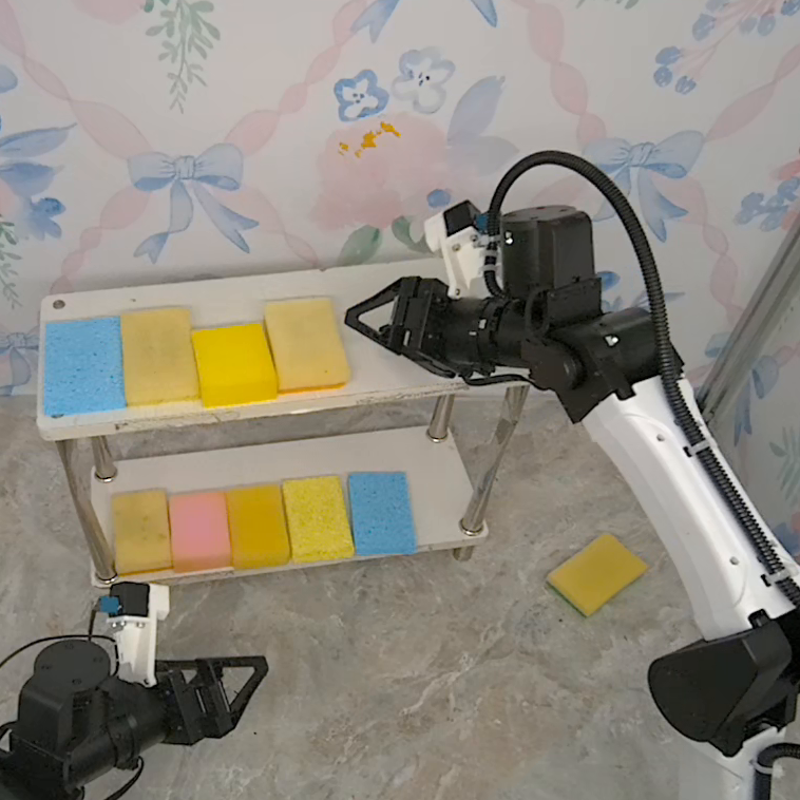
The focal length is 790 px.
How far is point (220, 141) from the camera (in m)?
0.956
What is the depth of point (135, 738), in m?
0.656
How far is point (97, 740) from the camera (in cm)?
63.7
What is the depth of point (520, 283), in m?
0.616
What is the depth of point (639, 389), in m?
0.549
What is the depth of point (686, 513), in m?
0.531
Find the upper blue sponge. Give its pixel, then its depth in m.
(380, 500), 1.015 m
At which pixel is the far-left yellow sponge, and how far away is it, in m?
(259, 533), 0.970 m
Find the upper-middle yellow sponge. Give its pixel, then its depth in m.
(141, 520), 0.985 m
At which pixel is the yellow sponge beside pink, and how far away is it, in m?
(319, 528), 0.986 m
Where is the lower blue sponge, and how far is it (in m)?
(83, 357), 0.766 m
